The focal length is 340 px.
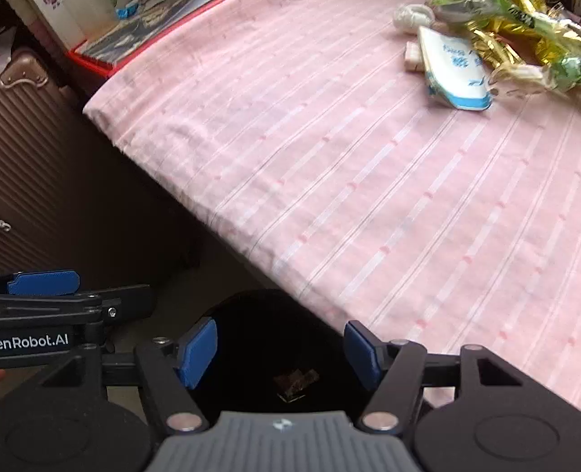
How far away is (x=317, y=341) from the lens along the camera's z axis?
1.596 ft

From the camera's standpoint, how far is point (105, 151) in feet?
1.95

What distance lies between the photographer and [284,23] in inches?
13.91

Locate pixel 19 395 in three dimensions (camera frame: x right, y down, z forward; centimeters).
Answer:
(-6.0, 3.5, 5.0)

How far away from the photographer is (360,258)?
0.638ft

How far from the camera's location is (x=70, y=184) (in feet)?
1.86

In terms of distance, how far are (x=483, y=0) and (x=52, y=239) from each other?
2.693ft

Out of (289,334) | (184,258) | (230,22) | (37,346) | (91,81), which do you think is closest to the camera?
(37,346)

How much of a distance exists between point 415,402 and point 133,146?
329mm

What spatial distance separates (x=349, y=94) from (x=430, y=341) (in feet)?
0.67

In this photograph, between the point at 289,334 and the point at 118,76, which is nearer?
the point at 118,76

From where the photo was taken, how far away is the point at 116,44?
14.49 inches

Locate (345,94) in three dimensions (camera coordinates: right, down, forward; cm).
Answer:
(4.7, -12.0, 26.5)

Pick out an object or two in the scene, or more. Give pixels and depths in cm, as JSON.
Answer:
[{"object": "white-blue pouch", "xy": [454, 73], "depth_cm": 24.9}, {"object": "dark gold-brown foil wrapper", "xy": [296, 383], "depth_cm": 53.3}]

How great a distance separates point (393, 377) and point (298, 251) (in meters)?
0.14

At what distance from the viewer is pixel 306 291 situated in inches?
7.59

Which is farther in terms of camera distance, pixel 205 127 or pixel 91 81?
pixel 91 81

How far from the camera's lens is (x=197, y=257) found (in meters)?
0.97
